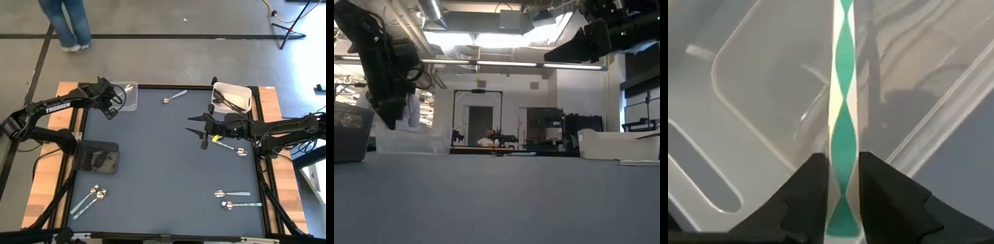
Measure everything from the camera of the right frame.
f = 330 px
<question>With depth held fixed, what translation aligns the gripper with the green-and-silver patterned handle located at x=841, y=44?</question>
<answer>Right by 0.1 cm, then up by 3.8 cm</answer>
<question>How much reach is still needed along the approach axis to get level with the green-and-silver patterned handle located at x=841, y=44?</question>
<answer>1.4 cm</answer>
